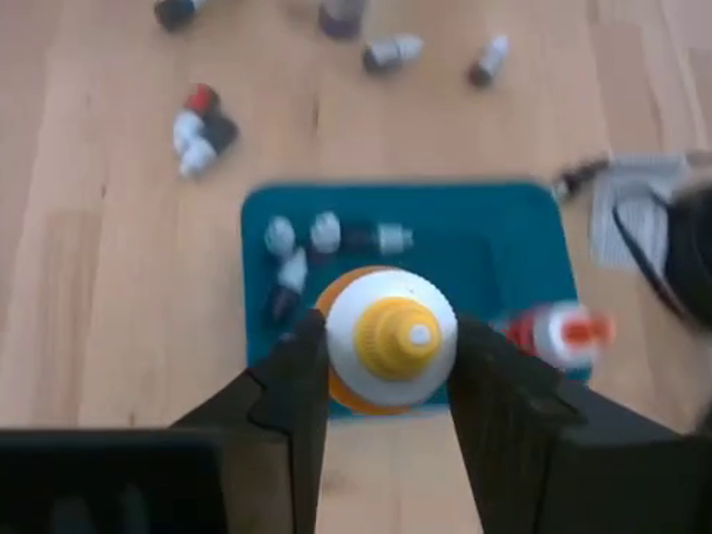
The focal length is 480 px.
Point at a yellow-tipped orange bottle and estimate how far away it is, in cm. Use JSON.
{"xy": [387, 312], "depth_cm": 9.2}
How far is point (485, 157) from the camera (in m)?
0.363
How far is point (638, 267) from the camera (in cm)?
36.0
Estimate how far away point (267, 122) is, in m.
0.340
